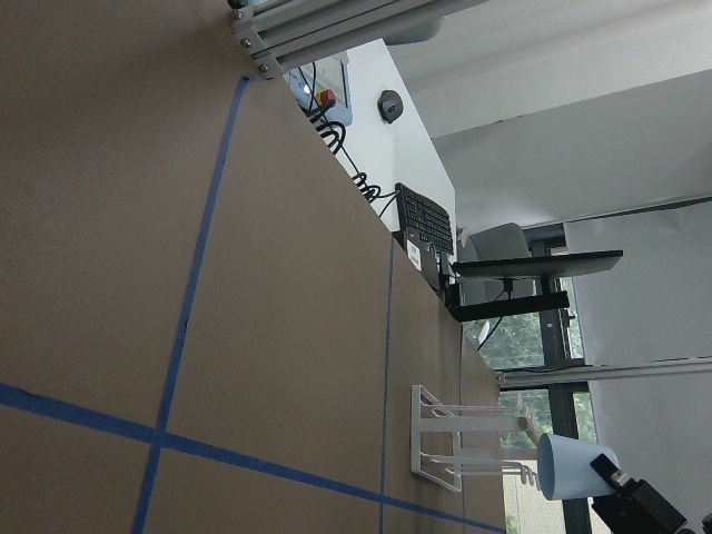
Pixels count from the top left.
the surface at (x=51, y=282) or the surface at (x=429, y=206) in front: The surface at (x=51, y=282).
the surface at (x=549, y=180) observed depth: 266.3 centimeters.
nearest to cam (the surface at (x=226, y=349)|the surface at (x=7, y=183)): The surface at (x=7, y=183).
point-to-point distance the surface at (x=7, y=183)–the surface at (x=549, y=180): 268.9 centimeters.
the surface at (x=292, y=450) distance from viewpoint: 49.4 centimeters.
